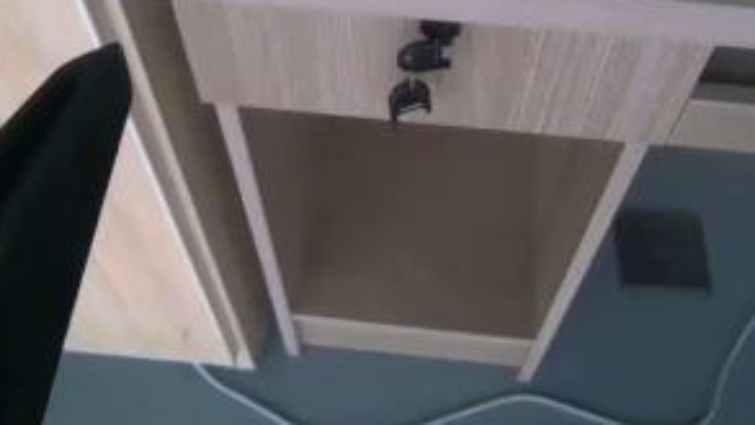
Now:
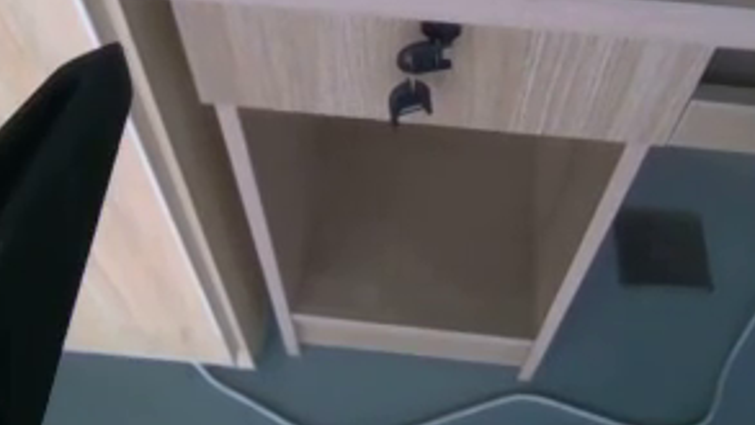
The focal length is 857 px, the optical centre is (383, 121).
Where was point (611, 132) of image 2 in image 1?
[610, 131]
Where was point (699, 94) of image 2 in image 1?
[698, 93]
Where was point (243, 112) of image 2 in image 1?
[243, 111]
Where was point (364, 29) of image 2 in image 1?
[364, 28]
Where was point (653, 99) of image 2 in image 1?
[652, 98]
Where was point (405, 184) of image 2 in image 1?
[405, 184]
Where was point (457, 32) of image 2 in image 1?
[456, 31]
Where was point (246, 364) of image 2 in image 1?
[246, 364]
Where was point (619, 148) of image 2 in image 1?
[618, 147]
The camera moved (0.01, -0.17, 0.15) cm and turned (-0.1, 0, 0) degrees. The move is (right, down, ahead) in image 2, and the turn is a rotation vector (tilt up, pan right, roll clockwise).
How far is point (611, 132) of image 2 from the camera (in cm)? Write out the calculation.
Match in image 1: (610, 131)
Lens distortion: small
Without the rotation = (610, 131) rotated by (0.1, 0, 0) degrees = (610, 130)
Shift in y = 130 − 132 = -2 px, too small to triangulate
Depth by eye ≈ 52.5 cm
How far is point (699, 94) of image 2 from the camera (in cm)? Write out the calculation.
Match in image 1: (698, 93)
Lens distortion: small
Without the rotation = (698, 93) rotated by (0.1, 0, 0) degrees = (698, 92)
Shift in y = 92 − 94 = -2 px, too small to triangulate
Depth by eye ≈ 49.8 cm
